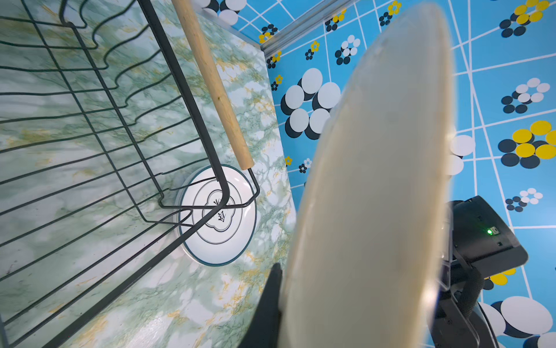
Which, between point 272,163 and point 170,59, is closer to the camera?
point 170,59

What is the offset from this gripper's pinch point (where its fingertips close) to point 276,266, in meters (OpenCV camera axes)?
(-0.005, -0.005, -0.003)

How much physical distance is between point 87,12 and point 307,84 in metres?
0.524

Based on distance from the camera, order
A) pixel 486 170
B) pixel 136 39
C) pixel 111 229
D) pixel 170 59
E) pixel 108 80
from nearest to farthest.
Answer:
pixel 170 59 < pixel 111 229 < pixel 108 80 < pixel 136 39 < pixel 486 170

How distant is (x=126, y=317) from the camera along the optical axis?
27.1 cm

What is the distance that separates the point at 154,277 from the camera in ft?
1.002

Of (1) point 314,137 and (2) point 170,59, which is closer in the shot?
(2) point 170,59

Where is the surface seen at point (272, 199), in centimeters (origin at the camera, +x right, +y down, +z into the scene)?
(-5.3, 10.5, 57.8)

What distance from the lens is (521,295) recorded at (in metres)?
0.439

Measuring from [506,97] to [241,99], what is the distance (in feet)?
2.036

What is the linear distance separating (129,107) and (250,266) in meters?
0.390

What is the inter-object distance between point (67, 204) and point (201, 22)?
0.436m

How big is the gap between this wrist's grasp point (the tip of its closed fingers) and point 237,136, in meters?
0.177

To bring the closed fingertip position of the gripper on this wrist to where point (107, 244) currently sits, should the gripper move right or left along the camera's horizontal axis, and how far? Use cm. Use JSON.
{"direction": "left", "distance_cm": 25.2}

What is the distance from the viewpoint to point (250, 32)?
627 mm

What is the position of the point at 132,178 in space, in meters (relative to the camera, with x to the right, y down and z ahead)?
(-0.246, 0.025, 0.303)

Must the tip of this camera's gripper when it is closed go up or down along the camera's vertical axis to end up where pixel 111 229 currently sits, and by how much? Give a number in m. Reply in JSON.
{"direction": "down", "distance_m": 0.039}

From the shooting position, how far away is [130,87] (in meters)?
0.322

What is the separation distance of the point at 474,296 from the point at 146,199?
453mm

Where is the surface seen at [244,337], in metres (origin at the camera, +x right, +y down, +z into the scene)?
(-0.014, 0.048, 0.057)

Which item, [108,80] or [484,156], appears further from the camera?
[484,156]

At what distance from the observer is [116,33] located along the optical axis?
0.319m

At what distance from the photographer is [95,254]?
10.10 inches

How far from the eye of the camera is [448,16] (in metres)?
0.463

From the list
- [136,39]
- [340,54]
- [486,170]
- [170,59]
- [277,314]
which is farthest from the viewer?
[340,54]

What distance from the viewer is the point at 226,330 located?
0.387 metres

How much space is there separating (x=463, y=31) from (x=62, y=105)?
0.759 meters
